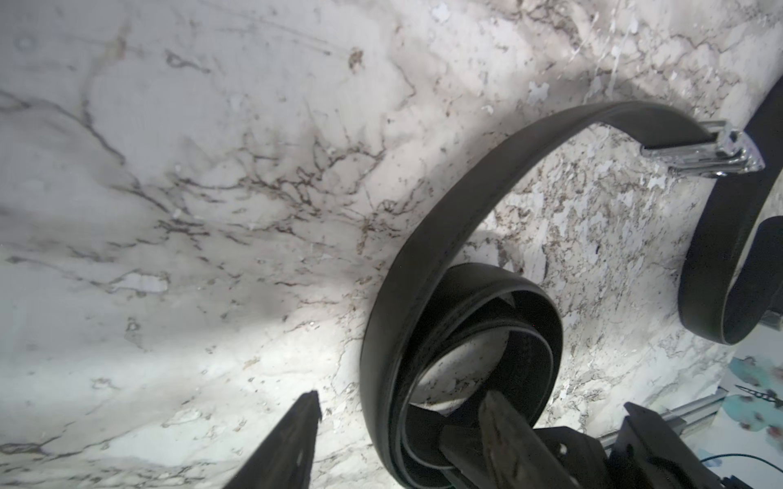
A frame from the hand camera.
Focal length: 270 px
The buckle near (700, 161) is to the right of the end effector, true?
A. Yes
B. No
A. Yes
What's the approach distance from the fingertips to the buckle near (700, 161)?
A. 21.1 centimetres
B. 14.4 centimetres
B. 14.4 centimetres
